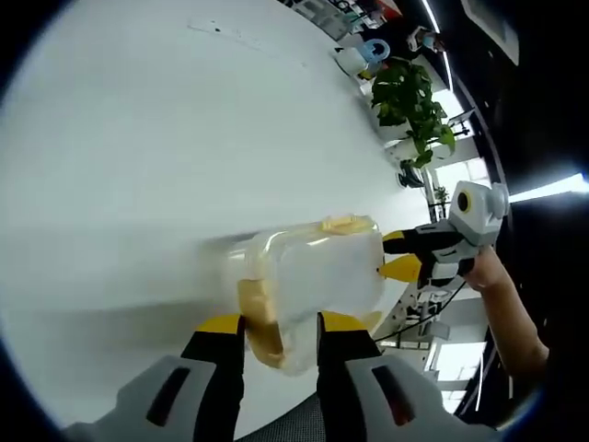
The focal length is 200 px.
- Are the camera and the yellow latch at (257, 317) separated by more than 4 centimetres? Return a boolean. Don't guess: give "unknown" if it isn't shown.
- True
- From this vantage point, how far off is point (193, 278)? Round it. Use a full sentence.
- The z-distance from the camera to point (193, 278) is 14 centimetres.
